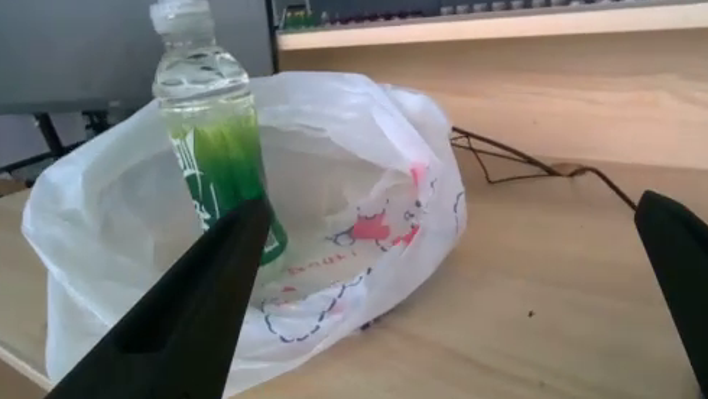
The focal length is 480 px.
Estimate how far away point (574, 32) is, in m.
0.459
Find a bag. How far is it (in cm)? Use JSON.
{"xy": [363, 179], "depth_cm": 51.3}
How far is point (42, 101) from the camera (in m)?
0.748
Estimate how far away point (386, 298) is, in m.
0.341
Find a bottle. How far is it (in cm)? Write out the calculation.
Location: (203, 96)
Edges: (160, 114), (247, 82)
Size in pixels = √((247 − 160)² + (114 − 82)²) = 93 px
True size ≈ 7.0 cm
Distance = focal length × true size / size in pixels = 480 × 7.0 / 93 = 36.1 cm
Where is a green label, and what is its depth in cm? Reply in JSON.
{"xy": [218, 155], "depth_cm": 37.6}
